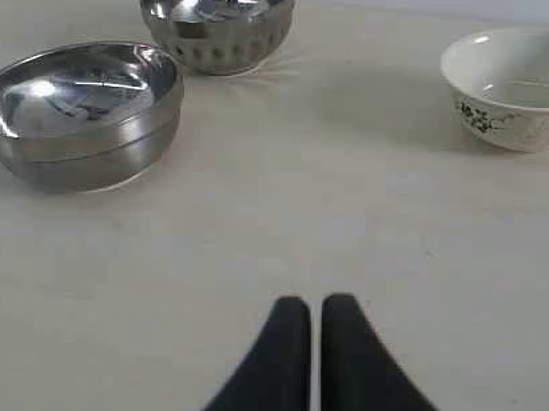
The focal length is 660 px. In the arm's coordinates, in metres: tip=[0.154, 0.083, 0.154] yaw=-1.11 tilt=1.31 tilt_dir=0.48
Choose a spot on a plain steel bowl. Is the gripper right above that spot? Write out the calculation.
Plain steel bowl: pixel (75, 112)
Spot straight below the gripper: below the picture
Error right in the picture ≈ -0.182 m
Error up in the picture ≈ 0.336 m
Picture right, in the arm's axes = (cos(yaw), sin(yaw)) = (cos(-1.11), sin(-1.11)) = (0.445, -0.896)
Picture up, in the arm's axes = (-sin(yaw), cos(yaw)) = (0.896, 0.445)
Move = error right × picture right + error up × picture up = -0.182 × (0.445, -0.896) + 0.336 × (0.896, 0.445) = (0.220, 0.313) m
New position = tip + move = (0.154, 0.083) + (0.220, 0.313) = (0.374, 0.396) m
Distance to move = √(0.220² + 0.313²) = 0.383 m
Lined up (within 0.02 m)? 0.383 ≥ 0.02, so no
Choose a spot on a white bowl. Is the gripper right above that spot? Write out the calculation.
White bowl: pixel (536, 87)
Spot straight below the gripper: below the picture
Error right in the picture ≈ 0.164 m
Error up in the picture ≈ 0.374 m
Picture right, in the arm's axes = (cos(yaw), sin(yaw)) = (cos(-1.11), sin(-1.11)) = (0.445, -0.896)
Picture up, in the arm's axes = (-sin(yaw), cos(yaw)) = (0.896, 0.445)
Move = error right × picture right + error up × picture up = 0.164 × (0.445, -0.896) + 0.374 × (0.896, 0.445) = (0.408, 0.019) m
New position = tip + move = (0.154, 0.083) + (0.408, 0.019) = (0.562, 0.102) m
Distance to move = √(0.408² + 0.019²) = 0.408 m
Lined up (within 0.02 m)? 0.408 ≥ 0.02, so no
